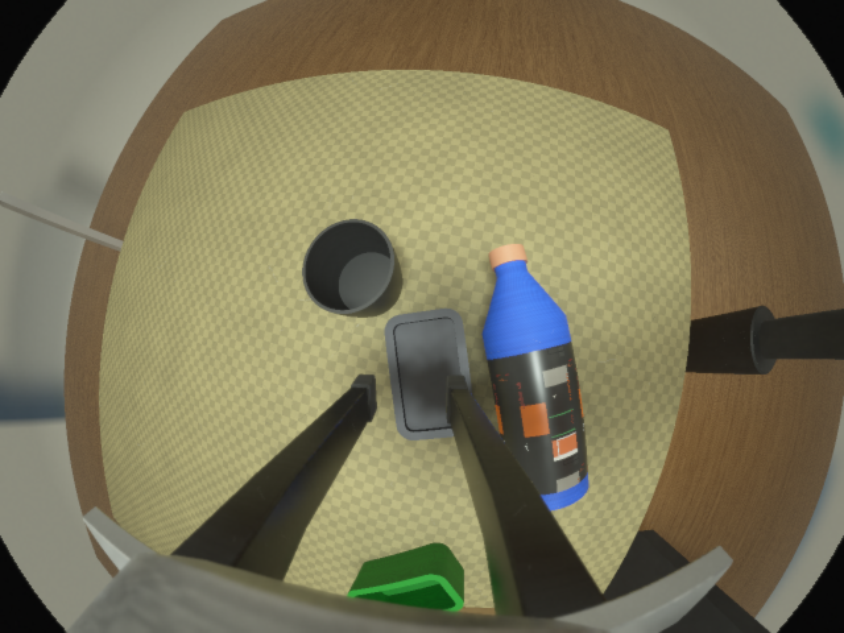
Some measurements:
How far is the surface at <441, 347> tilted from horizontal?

0 degrees

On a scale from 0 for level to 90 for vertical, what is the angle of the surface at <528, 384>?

22 degrees

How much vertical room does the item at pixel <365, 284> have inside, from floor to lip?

5.9 cm

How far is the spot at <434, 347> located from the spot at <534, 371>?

9.5 cm

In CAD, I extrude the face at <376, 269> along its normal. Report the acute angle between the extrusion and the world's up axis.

0 degrees

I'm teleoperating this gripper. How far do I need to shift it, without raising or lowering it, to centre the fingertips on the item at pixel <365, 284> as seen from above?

10.3 cm

